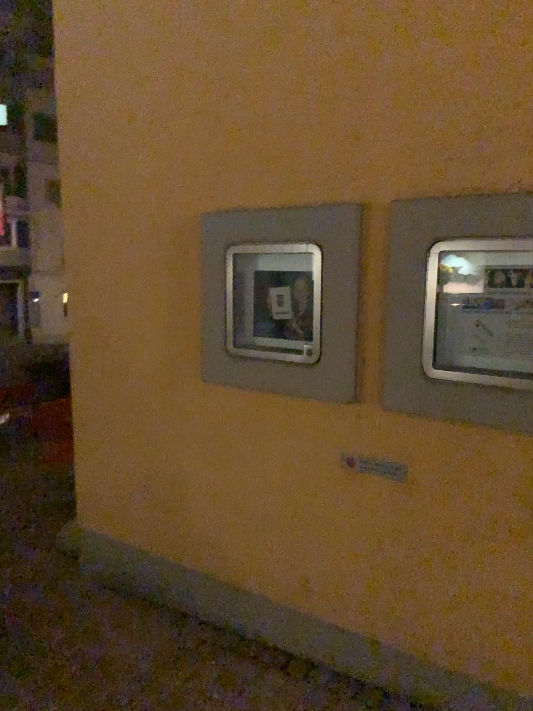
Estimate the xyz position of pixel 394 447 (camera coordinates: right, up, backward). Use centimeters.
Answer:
(45, -35, -208)

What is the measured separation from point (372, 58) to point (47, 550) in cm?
335

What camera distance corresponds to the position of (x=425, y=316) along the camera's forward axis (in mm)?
1932

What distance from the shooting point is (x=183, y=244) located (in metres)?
2.52

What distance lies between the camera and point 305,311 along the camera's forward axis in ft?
7.45

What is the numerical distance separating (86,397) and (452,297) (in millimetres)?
1898

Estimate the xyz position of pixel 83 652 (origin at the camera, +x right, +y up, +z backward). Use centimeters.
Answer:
(-77, -129, -252)

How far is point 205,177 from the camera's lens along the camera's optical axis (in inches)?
95.5

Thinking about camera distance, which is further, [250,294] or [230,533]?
[230,533]

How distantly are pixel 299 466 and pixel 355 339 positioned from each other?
0.57 metres

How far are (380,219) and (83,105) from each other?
163cm

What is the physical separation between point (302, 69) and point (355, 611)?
1994 millimetres

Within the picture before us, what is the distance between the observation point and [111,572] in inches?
120

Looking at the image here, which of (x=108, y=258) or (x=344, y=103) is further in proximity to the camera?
(x=108, y=258)

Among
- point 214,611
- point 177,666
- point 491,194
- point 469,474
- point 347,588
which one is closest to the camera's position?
point 491,194

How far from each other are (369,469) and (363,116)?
1.22m

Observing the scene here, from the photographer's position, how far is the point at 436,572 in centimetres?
204

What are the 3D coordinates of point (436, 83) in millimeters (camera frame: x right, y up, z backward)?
(531, 822, -1857)

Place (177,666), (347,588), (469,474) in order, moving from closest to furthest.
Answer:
(469,474) → (347,588) → (177,666)

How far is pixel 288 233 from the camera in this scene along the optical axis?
7.10 ft

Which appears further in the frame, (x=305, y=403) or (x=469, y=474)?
(x=305, y=403)

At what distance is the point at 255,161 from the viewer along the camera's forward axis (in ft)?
7.49

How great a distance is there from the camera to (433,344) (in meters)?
1.99
